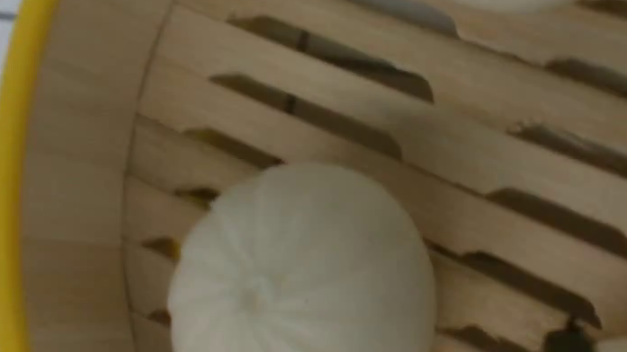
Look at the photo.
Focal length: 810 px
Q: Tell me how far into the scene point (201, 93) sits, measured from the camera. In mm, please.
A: 189
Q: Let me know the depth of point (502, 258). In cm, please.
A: 15.7
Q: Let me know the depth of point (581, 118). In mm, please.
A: 151
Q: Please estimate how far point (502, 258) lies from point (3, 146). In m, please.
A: 0.104
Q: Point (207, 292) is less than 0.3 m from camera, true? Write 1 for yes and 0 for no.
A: 1
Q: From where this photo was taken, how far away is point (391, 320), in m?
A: 0.138
